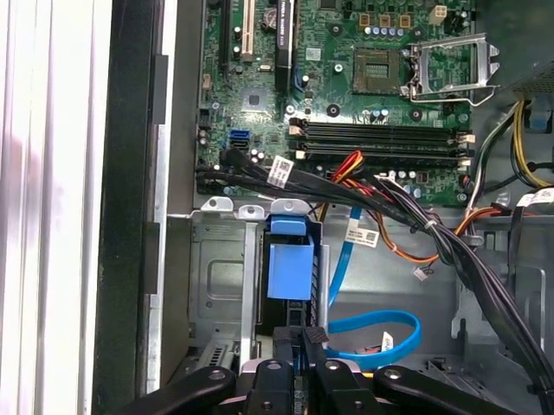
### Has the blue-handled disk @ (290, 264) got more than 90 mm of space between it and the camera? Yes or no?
Yes.

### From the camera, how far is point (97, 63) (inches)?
That's 12.8 in.

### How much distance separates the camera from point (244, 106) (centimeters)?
I'd estimate 30.8 cm.

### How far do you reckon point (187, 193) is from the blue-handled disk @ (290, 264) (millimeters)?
approx 145 mm

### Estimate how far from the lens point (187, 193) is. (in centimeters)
It's 28.0 cm away.

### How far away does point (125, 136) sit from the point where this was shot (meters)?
I'd say 0.147 m.

